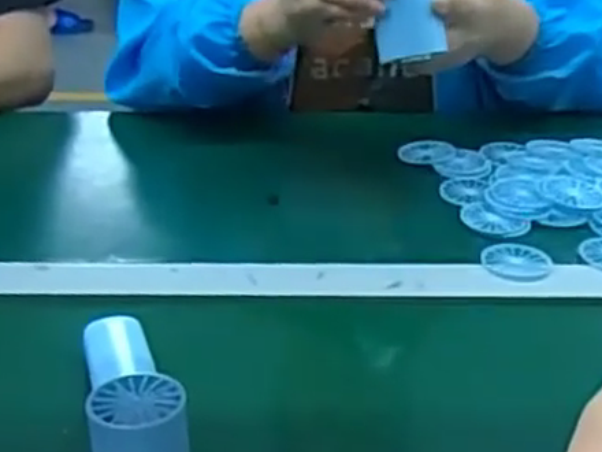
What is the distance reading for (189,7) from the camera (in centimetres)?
90.8

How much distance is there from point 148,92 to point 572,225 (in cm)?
42.2

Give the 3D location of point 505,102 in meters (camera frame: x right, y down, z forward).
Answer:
(0.209, -0.127, 1.018)

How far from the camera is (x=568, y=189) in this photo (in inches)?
32.77

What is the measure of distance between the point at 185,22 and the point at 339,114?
0.185m

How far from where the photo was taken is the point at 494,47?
87.5 centimetres

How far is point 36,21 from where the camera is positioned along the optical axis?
1017 mm

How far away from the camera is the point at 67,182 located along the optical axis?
3.601 ft

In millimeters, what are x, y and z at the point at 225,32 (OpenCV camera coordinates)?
(-69, -176, 887)

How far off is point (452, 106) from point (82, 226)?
1.439ft

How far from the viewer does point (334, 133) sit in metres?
0.981

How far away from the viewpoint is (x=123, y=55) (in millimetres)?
976

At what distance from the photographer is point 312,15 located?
0.798m

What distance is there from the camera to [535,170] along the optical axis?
2.852ft

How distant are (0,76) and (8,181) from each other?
0.408ft

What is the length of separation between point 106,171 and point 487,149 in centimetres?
45.2

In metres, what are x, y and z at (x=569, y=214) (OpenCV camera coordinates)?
(0.217, -0.009, 0.804)

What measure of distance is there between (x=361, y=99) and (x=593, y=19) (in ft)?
0.747
